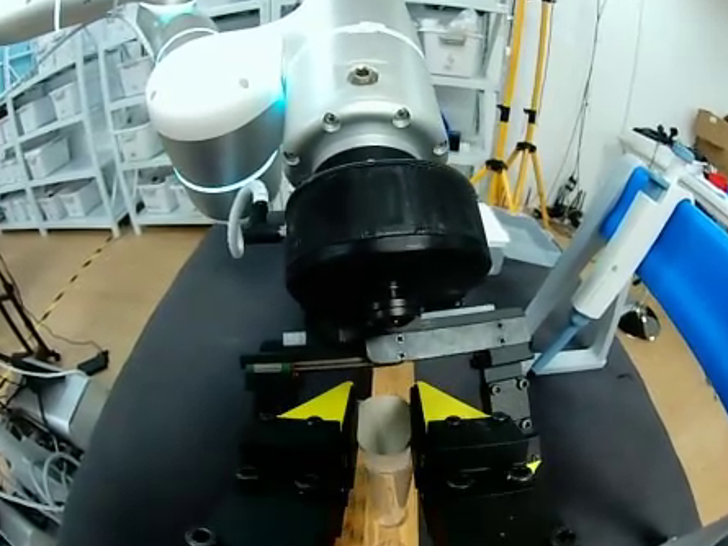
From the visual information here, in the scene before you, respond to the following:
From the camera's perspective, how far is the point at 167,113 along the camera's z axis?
0.182 metres

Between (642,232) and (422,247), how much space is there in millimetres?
191

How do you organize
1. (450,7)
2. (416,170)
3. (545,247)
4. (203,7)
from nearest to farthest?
(416,170)
(545,247)
(203,7)
(450,7)

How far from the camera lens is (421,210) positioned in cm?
8.9

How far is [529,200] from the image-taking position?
2.308m

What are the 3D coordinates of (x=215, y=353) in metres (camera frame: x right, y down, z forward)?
(-0.191, 0.104, 0.404)

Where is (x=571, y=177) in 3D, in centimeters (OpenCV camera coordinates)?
(154.2, -70.9, 216.8)

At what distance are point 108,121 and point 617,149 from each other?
143.60 inches

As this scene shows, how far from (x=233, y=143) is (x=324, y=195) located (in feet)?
0.528

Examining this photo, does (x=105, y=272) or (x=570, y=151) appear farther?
(x=570, y=151)

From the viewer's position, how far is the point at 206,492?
0.852 feet

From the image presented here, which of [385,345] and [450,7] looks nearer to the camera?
[385,345]

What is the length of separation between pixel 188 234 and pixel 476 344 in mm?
2322

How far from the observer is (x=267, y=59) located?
19.3cm

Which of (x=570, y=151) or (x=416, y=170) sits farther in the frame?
(x=570, y=151)

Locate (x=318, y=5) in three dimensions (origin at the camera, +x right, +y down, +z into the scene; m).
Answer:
(-0.037, -0.191, 0.192)

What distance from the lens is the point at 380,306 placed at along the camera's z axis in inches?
4.23

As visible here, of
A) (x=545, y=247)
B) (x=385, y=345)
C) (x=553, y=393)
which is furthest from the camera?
(x=545, y=247)

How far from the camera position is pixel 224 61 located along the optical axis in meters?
0.184

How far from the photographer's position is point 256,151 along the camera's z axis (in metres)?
0.239

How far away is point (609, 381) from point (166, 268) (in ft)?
6.831

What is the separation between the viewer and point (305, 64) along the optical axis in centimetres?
17.8

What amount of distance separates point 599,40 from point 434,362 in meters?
2.586
